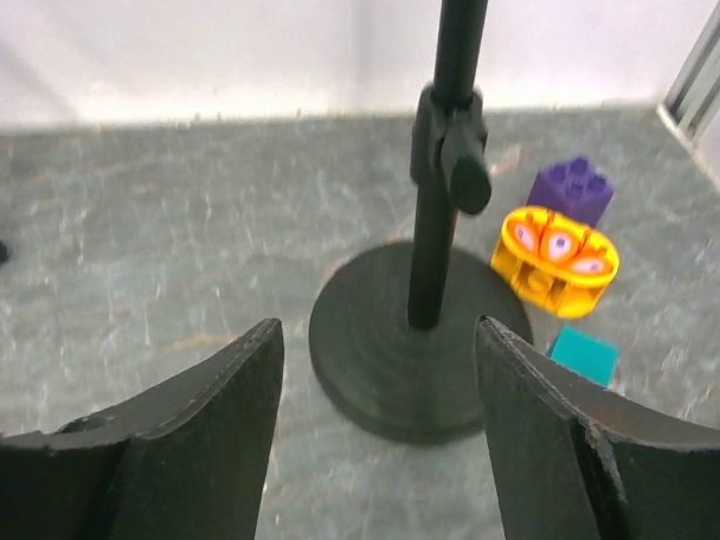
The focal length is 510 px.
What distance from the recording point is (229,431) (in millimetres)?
98

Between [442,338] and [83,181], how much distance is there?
25.6cm

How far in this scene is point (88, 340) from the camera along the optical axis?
0.893 feet

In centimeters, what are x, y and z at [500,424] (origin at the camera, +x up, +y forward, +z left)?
(-3.6, 11.6, -3.2)

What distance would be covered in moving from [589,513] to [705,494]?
0.073ft

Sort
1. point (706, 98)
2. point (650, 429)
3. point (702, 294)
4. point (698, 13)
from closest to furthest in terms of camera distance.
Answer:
point (650, 429) < point (702, 294) < point (698, 13) < point (706, 98)

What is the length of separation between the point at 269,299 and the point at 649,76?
0.35 m

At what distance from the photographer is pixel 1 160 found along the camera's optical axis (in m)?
0.35

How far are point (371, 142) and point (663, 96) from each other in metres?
0.26

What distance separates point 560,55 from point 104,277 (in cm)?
35.0

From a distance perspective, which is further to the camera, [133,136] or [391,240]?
[133,136]

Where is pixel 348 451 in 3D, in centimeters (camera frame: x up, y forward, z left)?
(-8.4, 23.6, 0.5)

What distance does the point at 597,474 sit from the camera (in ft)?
0.21

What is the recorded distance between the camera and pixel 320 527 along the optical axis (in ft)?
0.71

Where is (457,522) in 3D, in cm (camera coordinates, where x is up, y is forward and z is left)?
(-10.9, 21.8, -4.2)

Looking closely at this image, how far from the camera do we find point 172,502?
0.07m

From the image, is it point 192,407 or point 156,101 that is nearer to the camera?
point 192,407

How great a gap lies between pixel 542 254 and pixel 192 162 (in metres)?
0.23

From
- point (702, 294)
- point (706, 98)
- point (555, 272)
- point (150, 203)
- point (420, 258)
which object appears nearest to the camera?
point (420, 258)

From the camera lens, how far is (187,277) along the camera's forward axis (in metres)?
0.29

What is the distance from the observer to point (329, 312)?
263mm

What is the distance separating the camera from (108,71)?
374 millimetres

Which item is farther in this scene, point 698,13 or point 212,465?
point 698,13
